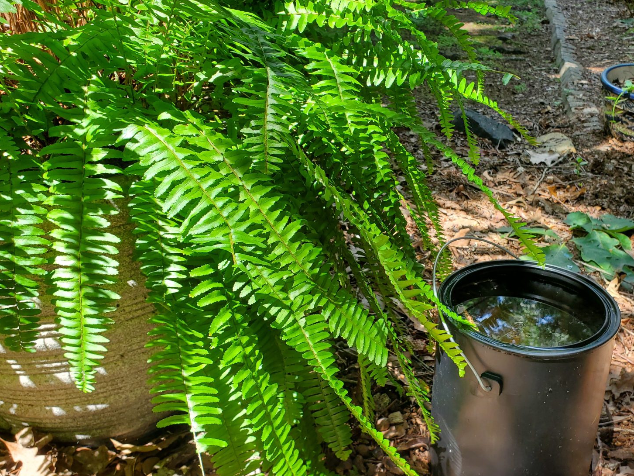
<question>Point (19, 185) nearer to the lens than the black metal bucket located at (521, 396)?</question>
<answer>yes</answer>
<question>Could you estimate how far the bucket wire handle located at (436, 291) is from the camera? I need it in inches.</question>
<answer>28.1 in</answer>
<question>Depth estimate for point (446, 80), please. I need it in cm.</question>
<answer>66.9 cm</answer>
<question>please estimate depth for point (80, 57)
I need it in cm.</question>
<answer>53.6 cm</answer>
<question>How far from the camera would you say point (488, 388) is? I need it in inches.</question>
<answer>26.2 in</answer>
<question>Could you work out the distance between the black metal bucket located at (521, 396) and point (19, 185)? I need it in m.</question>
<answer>0.426 m</answer>
